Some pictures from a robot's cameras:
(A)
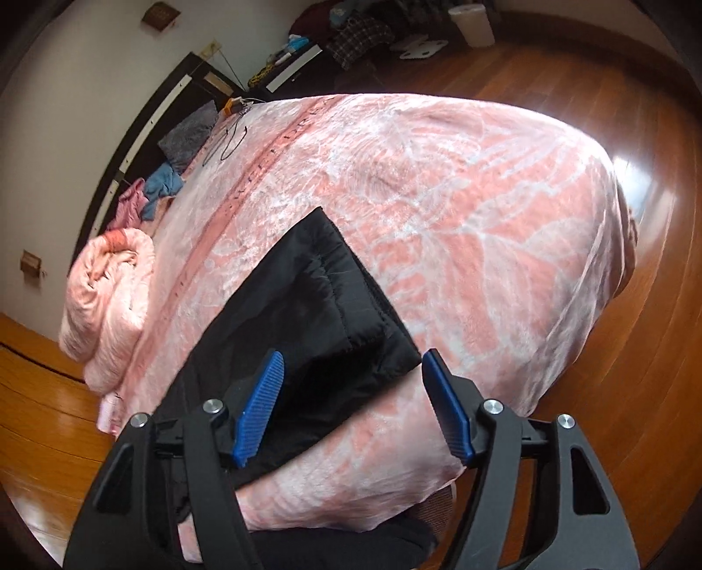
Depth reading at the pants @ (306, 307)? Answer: 22.6 cm.
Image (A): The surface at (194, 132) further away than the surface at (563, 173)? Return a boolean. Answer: True
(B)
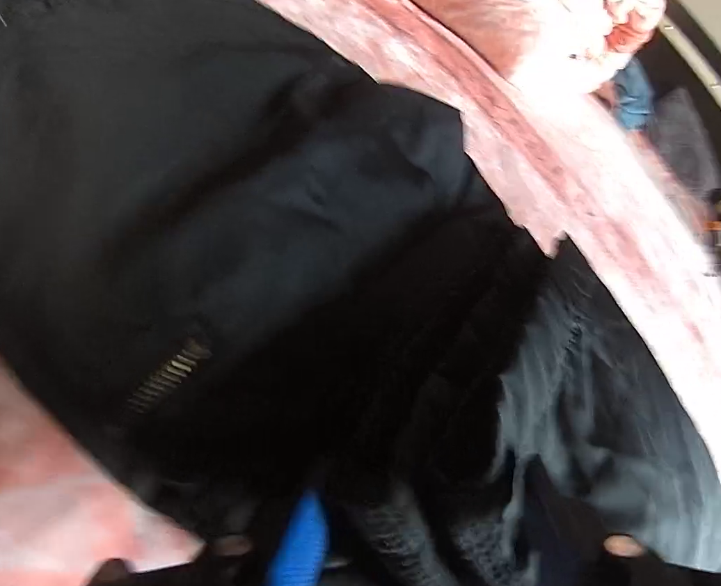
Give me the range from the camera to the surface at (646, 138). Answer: 117.1 cm.
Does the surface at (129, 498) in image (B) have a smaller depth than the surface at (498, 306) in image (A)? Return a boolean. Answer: True
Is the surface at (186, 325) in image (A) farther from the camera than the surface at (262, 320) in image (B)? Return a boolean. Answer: True
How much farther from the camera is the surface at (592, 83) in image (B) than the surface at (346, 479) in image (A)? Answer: 62.0 cm.
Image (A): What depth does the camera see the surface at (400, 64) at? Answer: 130.9 cm.
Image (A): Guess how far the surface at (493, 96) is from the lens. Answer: 81.8 cm.
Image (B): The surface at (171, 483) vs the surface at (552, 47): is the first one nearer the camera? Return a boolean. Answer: True
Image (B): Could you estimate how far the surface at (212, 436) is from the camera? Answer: 11.6 cm.
